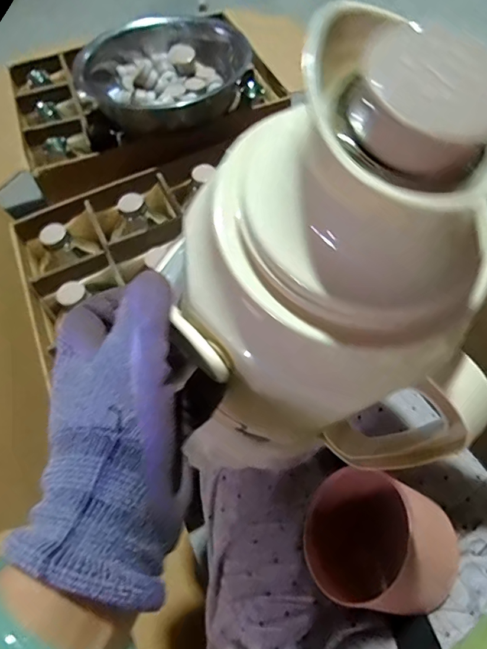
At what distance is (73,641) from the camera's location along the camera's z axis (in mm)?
144

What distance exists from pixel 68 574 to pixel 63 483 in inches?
1.24

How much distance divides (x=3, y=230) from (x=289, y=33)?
1.021 meters

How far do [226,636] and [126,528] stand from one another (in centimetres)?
36.1

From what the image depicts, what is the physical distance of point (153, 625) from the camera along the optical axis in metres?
0.497

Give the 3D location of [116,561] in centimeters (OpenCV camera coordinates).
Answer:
(-4.5, 8.3, 15.5)

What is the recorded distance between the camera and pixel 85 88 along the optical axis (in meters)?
0.848

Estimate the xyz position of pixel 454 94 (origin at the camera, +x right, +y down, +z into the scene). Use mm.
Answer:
(59, -64, 123)

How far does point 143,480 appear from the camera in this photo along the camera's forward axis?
0.164 m

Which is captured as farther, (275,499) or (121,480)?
(275,499)

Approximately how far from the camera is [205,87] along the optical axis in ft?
3.080

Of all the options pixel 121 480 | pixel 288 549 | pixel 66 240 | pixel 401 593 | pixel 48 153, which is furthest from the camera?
pixel 48 153

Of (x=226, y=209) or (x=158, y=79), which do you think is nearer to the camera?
(x=226, y=209)

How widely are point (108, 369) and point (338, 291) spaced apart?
0.317ft

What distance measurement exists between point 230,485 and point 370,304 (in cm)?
34.2

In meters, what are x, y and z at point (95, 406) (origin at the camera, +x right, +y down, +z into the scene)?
(-0.058, 0.032, 0.172)

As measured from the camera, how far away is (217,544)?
466 millimetres

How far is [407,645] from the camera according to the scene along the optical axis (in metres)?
0.359

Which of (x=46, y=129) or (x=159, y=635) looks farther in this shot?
(x=46, y=129)

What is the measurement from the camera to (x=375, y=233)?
0.490 feet

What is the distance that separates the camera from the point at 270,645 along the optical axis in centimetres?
39.0

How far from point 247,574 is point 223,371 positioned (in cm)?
30.6

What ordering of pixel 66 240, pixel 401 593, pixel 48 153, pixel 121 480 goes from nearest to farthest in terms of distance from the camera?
pixel 121 480, pixel 401 593, pixel 66 240, pixel 48 153
